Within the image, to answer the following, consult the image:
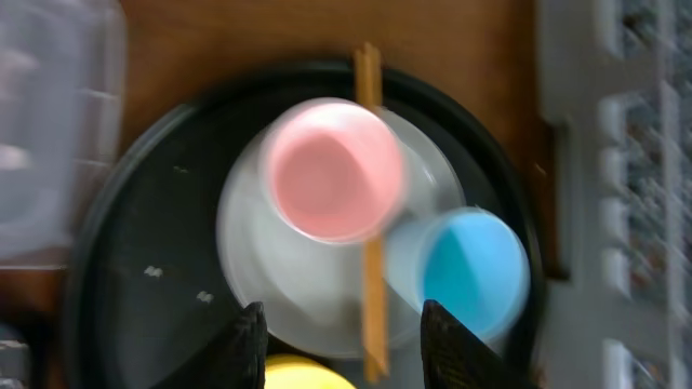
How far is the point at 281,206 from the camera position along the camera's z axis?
0.18 m

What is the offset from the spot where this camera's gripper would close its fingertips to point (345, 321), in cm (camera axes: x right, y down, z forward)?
(0.0, 6.5, 18.1)

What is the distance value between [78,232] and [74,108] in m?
0.09

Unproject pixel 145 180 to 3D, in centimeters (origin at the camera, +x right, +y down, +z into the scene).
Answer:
(-14.0, -1.0, 24.4)

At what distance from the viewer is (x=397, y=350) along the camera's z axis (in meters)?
0.29

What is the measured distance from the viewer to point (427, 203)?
0.975 feet

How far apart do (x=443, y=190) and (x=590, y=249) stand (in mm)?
133

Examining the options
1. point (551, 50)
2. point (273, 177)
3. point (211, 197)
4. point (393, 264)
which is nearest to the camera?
point (273, 177)

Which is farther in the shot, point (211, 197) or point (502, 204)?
point (502, 204)

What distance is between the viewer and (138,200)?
0.799ft

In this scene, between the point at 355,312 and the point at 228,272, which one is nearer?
the point at 228,272

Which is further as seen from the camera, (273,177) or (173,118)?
(173,118)

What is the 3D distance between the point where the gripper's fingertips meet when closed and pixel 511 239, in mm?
160

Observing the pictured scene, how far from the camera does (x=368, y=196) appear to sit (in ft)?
0.64

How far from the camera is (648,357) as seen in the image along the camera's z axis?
24.9 centimetres

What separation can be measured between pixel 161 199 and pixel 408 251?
17.5 centimetres

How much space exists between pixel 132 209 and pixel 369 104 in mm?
186

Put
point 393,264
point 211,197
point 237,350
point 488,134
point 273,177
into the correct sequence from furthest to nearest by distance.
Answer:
point 488,134, point 211,197, point 393,264, point 273,177, point 237,350

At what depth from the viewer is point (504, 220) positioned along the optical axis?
0.32 m

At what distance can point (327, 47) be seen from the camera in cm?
29.0

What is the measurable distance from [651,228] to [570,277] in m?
0.07

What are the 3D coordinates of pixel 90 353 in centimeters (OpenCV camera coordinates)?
(-16.7, 10.4, 22.7)

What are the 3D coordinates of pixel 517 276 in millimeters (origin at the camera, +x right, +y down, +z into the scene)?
(107, 51, 219)

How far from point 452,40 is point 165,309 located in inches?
12.84

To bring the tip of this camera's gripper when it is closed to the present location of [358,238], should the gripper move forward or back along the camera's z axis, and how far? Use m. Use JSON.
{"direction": "forward", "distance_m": 0.097}

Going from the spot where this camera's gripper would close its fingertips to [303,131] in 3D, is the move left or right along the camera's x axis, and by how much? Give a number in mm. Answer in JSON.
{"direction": "left", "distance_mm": 22}

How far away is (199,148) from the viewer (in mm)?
256
